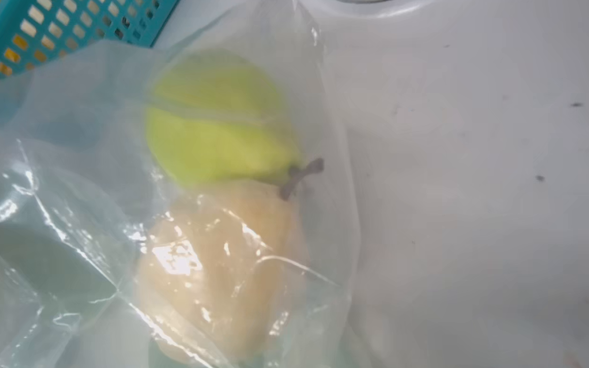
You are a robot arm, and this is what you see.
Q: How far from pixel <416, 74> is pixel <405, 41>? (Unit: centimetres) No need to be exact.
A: Close to 2 cm.
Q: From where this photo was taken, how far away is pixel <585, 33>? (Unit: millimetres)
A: Roughly 163 mm.
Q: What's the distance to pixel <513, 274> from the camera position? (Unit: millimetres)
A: About 135 mm.
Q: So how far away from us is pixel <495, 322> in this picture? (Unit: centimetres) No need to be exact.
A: Around 13 cm.
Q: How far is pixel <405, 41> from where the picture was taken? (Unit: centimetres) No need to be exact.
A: That's 20 cm.
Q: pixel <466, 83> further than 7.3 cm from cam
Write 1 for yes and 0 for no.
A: 1
